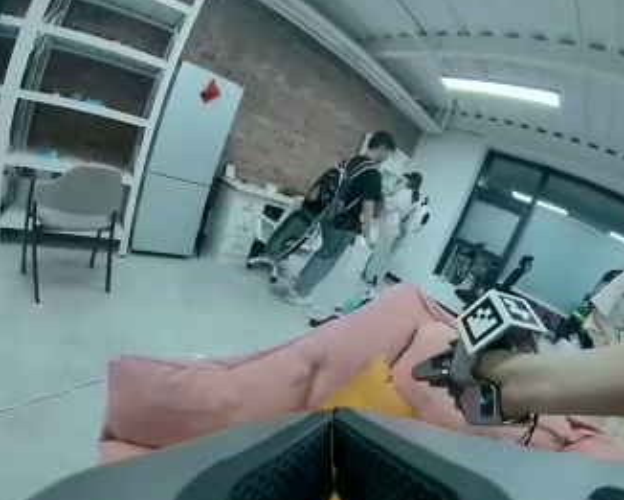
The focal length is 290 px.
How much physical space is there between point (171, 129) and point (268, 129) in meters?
1.316

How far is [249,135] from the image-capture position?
299.7 cm

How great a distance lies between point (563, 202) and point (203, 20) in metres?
4.881

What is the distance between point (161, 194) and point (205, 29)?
1610 mm

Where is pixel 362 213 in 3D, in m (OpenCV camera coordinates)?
(0.375, -0.275, 2.126)

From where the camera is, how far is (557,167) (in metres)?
3.292

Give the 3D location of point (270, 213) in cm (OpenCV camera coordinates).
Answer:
(-43.1, -38.3, 301.1)

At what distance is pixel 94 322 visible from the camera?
1.323 m

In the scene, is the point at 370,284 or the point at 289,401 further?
the point at 370,284

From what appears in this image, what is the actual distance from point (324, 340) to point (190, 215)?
207.2 cm

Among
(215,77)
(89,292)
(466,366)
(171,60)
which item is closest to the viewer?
(466,366)

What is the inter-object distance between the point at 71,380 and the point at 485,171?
17.129 ft

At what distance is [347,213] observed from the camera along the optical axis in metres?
2.108

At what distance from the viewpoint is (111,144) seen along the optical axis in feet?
7.294

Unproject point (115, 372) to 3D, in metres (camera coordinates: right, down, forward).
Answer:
(-0.374, 0.224, 0.462)

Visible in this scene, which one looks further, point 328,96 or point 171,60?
point 328,96

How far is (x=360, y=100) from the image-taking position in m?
3.655

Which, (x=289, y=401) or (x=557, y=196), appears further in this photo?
(x=557, y=196)

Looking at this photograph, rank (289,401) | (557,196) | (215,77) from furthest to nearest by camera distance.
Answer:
(557,196)
(215,77)
(289,401)

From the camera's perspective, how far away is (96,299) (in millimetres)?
1498

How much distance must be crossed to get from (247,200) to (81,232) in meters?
1.457

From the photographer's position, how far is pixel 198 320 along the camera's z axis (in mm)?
1738

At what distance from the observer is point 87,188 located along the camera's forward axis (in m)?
1.230
